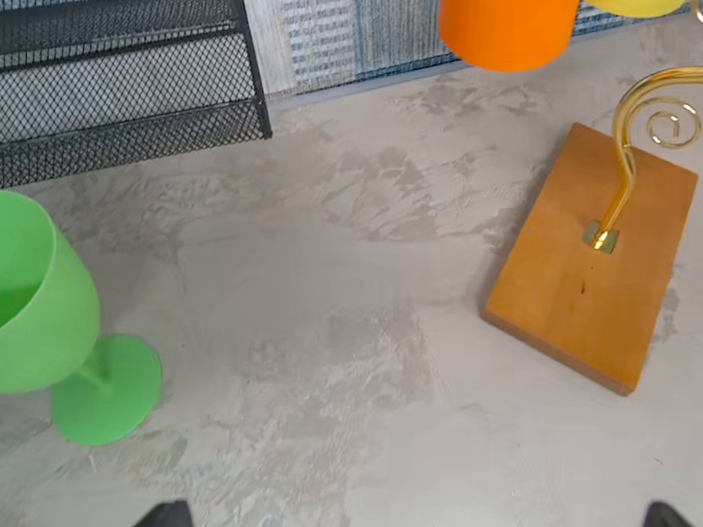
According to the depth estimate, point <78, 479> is 38.3 centimeters from the camera.
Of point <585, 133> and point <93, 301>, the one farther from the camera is point <585, 133>.
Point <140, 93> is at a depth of 49.9 centimeters.
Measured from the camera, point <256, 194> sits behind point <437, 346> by 7.9 centimeters.
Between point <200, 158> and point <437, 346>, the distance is 27.6 centimeters.
